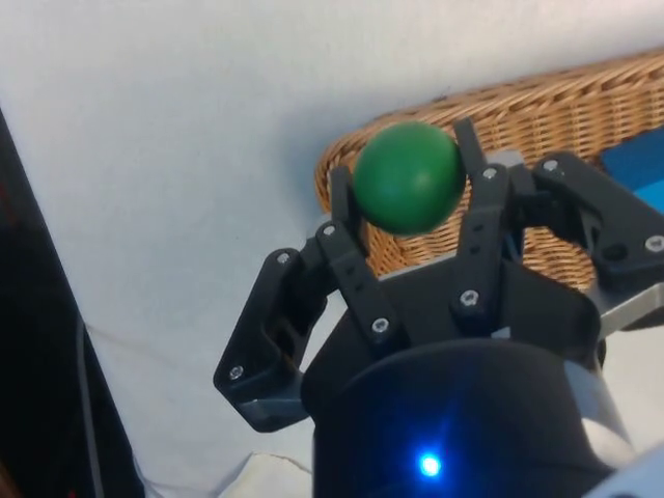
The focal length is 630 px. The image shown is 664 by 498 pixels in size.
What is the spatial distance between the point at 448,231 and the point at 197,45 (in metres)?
0.219

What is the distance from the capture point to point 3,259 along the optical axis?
1.435 metres

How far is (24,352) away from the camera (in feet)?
4.194

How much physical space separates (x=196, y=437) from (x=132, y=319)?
0.183 meters

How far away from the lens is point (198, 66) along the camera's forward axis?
0.419 m

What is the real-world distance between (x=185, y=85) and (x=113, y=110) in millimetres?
57

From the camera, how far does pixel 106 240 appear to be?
518 mm

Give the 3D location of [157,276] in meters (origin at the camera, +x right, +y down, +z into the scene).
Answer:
(-0.151, 0.014, 0.541)

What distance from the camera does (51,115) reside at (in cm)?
44.8

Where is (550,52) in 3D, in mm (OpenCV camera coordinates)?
(136, -131, 401)

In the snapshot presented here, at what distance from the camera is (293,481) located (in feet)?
2.355

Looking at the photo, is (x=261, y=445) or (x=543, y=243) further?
(x=261, y=445)

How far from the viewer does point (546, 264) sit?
0.483 m

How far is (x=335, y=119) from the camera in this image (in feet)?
1.436

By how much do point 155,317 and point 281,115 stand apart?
0.788ft

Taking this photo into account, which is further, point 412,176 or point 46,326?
point 46,326

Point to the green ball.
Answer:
[407,176]

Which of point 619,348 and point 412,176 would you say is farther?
point 619,348
